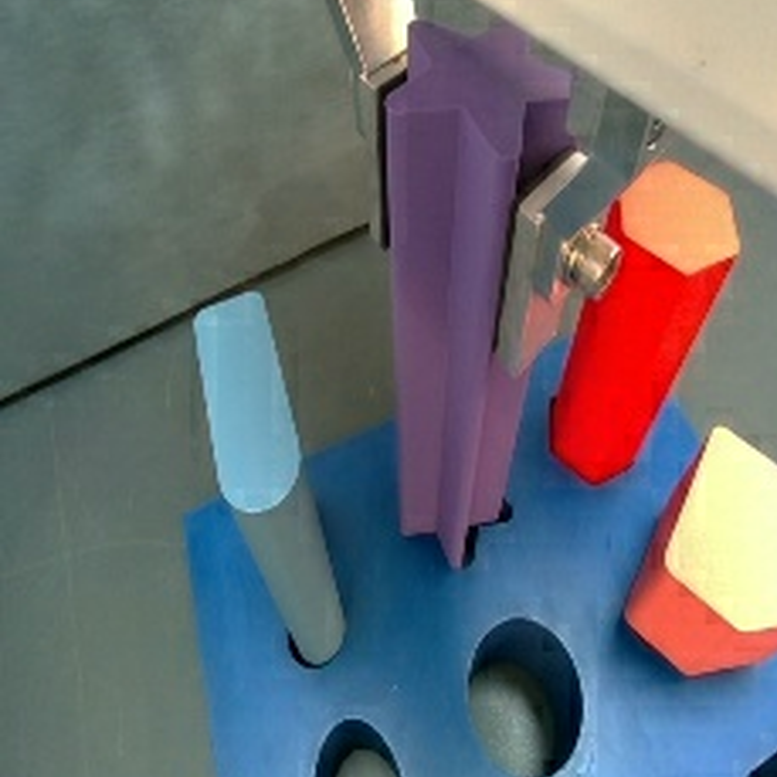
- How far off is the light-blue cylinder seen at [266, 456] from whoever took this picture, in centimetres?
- 13.1 cm
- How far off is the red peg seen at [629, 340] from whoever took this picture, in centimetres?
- 18.4 cm
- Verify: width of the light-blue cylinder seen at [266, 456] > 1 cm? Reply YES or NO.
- YES
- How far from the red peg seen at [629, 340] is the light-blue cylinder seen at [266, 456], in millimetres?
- 125 mm
